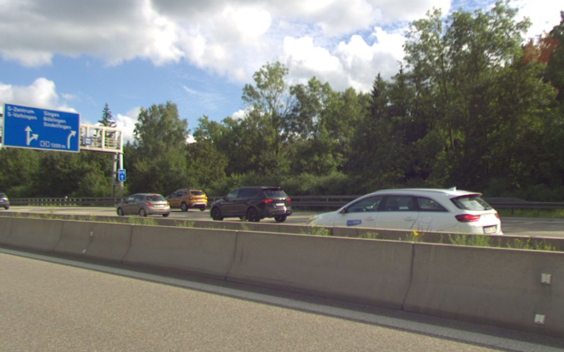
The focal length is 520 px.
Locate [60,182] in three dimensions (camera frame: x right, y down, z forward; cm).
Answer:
(-3153, 94, 7858)

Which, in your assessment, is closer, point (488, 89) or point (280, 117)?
point (488, 89)

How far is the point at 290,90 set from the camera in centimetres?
5019

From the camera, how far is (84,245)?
12849mm

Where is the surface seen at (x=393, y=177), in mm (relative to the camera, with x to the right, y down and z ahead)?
(8367, 82, 38574)

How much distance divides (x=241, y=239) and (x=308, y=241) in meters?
1.52

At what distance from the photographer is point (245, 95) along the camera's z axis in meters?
56.6

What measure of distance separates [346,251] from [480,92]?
31.9 meters

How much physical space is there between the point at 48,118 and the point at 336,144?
30.4 metres

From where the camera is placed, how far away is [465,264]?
5937mm

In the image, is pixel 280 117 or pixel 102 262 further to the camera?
pixel 280 117

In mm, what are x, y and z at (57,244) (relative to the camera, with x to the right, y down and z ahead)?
(-5713, 1713, 13976)

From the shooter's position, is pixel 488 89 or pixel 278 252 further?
pixel 488 89

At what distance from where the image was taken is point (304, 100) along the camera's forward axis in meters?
48.7

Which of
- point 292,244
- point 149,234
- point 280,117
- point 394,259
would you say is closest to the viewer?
point 394,259

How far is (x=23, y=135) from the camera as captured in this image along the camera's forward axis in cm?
5515

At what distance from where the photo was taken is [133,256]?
11053 mm

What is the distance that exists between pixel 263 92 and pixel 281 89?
3072 mm

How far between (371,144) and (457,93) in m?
10.8

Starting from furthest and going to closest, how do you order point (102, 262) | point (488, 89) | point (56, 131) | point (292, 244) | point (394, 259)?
1. point (56, 131)
2. point (488, 89)
3. point (102, 262)
4. point (292, 244)
5. point (394, 259)

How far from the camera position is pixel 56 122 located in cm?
5746

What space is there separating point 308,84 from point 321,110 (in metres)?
2.78

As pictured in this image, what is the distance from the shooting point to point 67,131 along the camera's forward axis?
2294 inches
